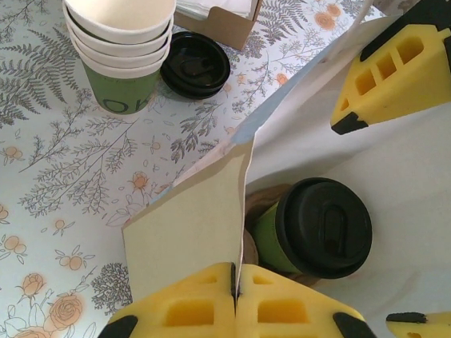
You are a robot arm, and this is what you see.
<question>to get to the black lid at (195, 69), which way does the gripper go and how far on each axis</question>
<answer>From the current fingertip position, the black lid at (195, 69) is reached by moving 4.7 cm left, 0.7 cm up and 35.0 cm forward.</answer>
